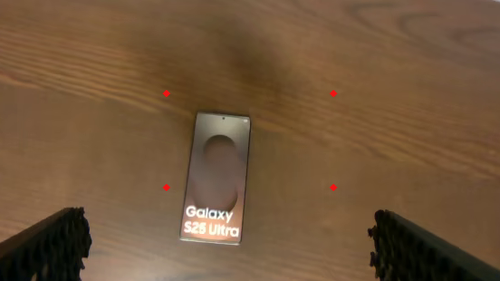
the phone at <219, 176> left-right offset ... left by 2.2 centimeters
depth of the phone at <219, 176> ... 38.1 centimeters
